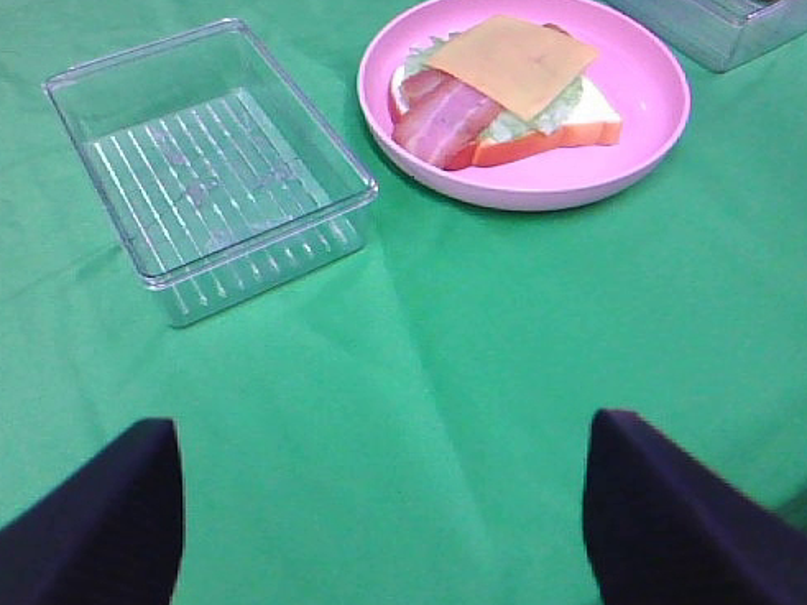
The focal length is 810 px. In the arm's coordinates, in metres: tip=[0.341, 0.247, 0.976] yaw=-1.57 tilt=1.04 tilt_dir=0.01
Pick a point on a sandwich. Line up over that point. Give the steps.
Sandwich: pixel (498, 92)
Where the gripper would land: below the picture
Error right in the picture ≈ 0.077 m
Error up in the picture ≈ 0.347 m
Picture right, in the arm's axes = (cos(yaw), sin(yaw)) = (cos(-1.57), sin(-1.57)) = (0.001, -1.000)
Picture up, in the arm's axes = (-sin(yaw), cos(yaw)) = (1.000, 0.001)
Move = error right × picture right + error up × picture up = 0.077 × (0.001, -1.000) + 0.347 × (1.000, 0.001) = (0.347, -0.077) m
Goal = tip + move = (0.341, 0.247) + (0.347, -0.077) = (0.688, 0.170) m
Distance to move = √(0.347² + (-0.077)²) = 0.355 m
Lined up already (within 0.02 m)? 0.355 ≥ 0.02, so no
